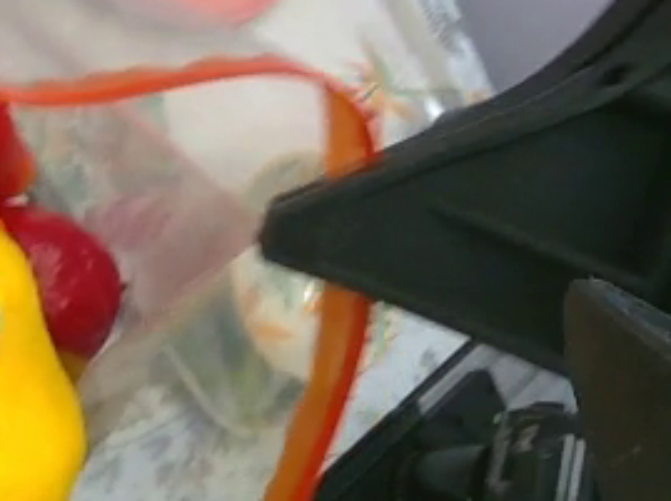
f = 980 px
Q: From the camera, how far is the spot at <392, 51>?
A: In this image, the depth of the spot at <392, 51> is roughly 65.9 centimetres.
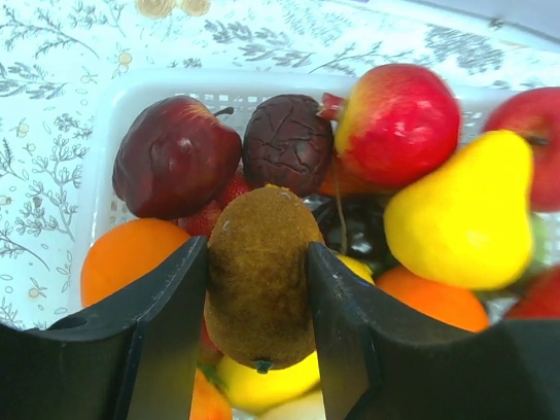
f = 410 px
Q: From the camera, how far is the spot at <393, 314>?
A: In this image, the depth of the spot at <393, 314> is roughly 8.2 centimetres.
